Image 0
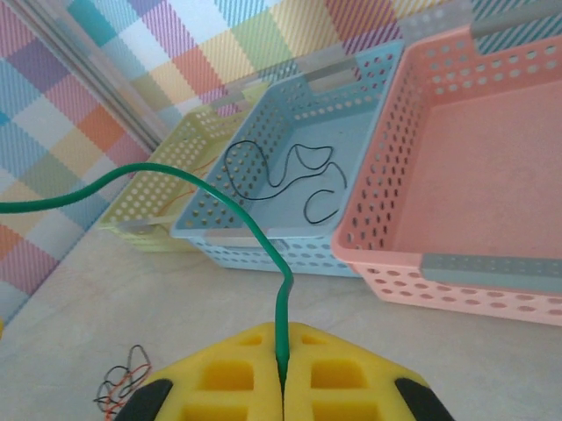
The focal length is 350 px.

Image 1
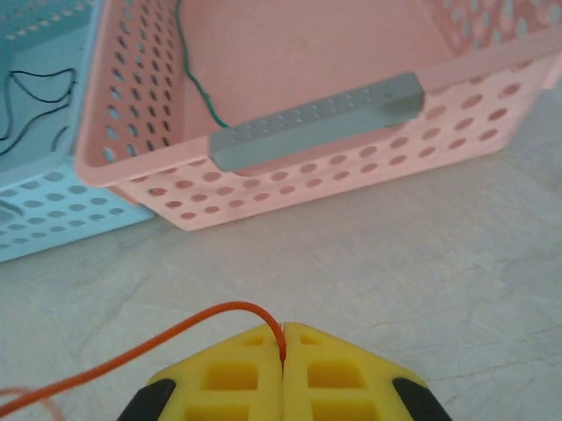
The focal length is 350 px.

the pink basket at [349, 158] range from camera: 164 millimetres.
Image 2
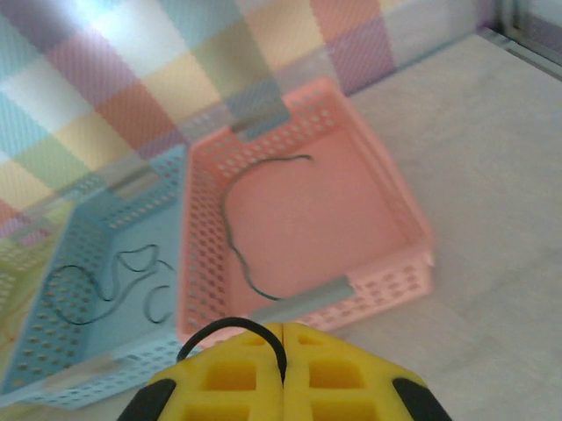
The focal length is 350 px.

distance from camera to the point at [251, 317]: 251 millimetres.
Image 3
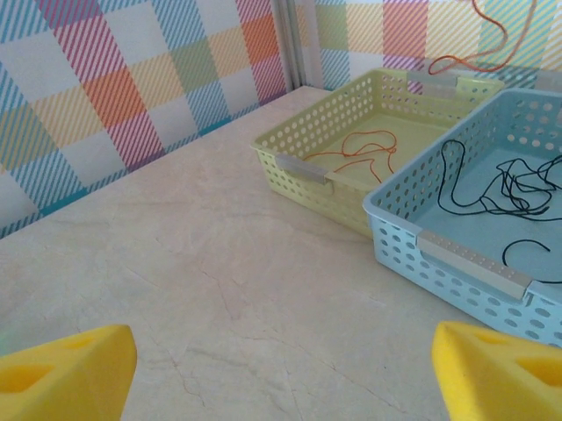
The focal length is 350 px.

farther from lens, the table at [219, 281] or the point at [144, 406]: The table at [219, 281].
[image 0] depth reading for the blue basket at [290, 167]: 494 millimetres.
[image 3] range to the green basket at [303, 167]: 389 millimetres.
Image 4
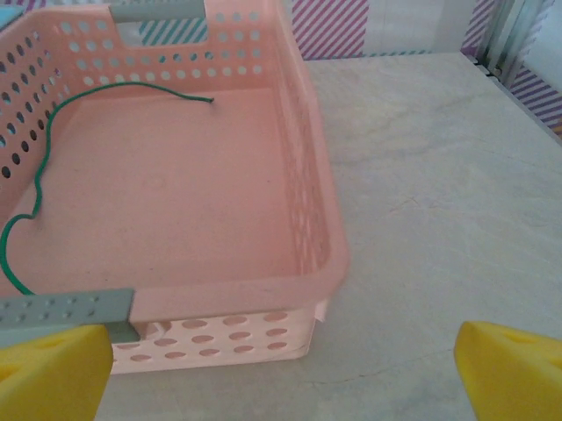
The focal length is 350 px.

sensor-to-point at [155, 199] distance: 237 millimetres.
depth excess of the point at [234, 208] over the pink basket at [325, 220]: 107 millimetres.
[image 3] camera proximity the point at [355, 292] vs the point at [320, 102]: The point at [355, 292].
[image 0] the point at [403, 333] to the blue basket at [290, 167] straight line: 291 millimetres.
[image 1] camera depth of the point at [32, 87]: 347 millimetres.
